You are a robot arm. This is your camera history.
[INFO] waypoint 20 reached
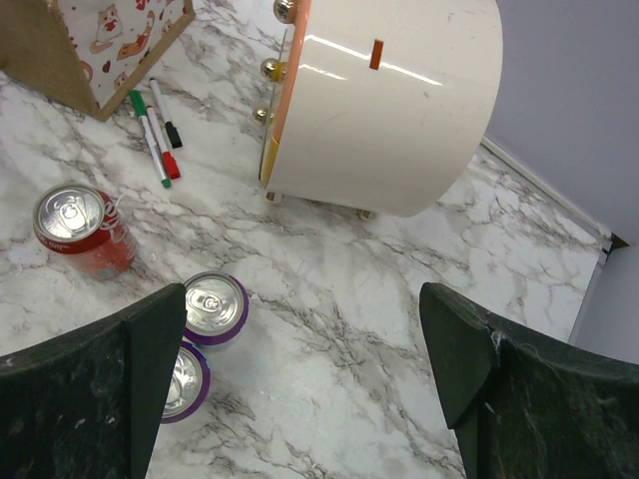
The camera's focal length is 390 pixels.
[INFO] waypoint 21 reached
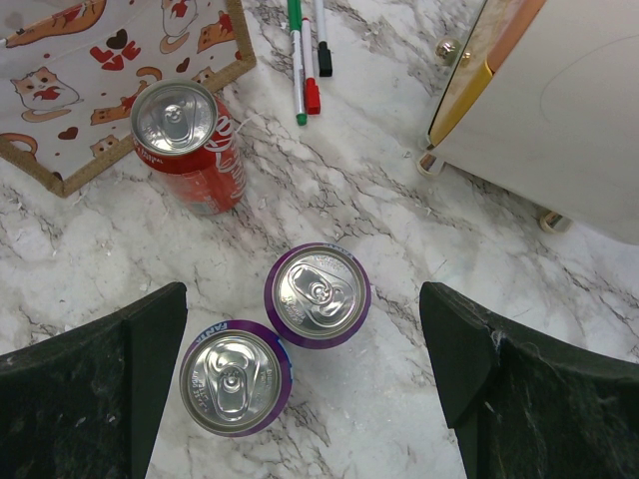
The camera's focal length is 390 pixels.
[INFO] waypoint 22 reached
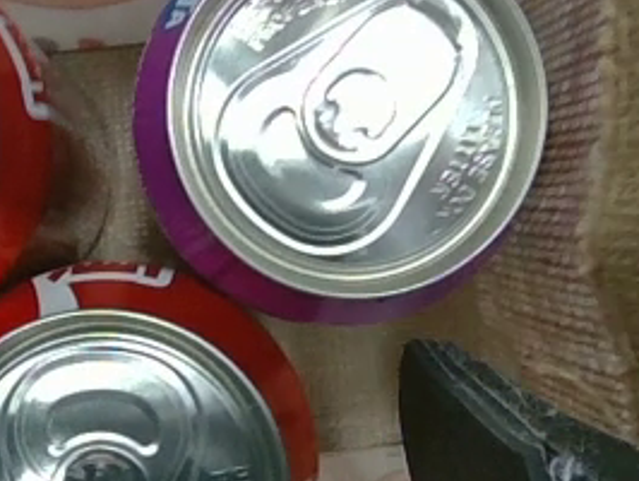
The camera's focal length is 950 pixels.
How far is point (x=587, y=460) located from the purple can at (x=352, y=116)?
5.9 centimeters
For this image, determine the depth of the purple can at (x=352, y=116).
13.6 centimeters
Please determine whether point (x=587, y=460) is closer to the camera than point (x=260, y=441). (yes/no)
yes
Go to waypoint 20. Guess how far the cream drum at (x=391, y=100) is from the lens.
30.5 centimeters
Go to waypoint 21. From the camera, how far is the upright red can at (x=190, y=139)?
24.2 centimeters
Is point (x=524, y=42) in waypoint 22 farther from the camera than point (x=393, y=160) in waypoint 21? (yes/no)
no
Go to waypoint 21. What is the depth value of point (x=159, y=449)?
30.4 centimeters
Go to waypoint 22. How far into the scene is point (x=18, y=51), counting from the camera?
13.9 centimeters
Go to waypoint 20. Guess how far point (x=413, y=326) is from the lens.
48.9 centimeters
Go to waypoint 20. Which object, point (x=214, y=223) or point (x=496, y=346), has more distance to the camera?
point (x=214, y=223)
